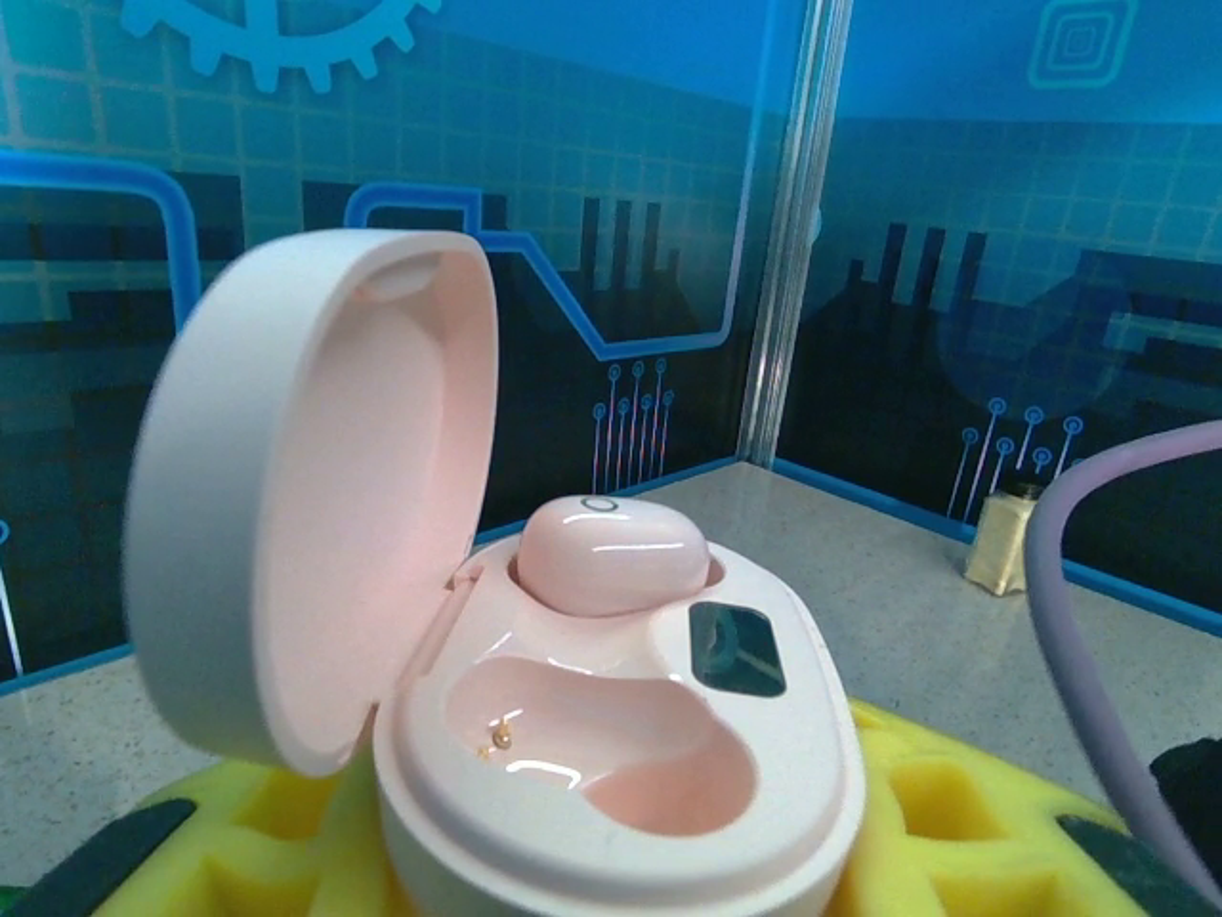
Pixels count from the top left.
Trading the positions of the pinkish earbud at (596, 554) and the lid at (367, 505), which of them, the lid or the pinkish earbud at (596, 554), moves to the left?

the pinkish earbud

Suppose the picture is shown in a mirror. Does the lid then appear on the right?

yes

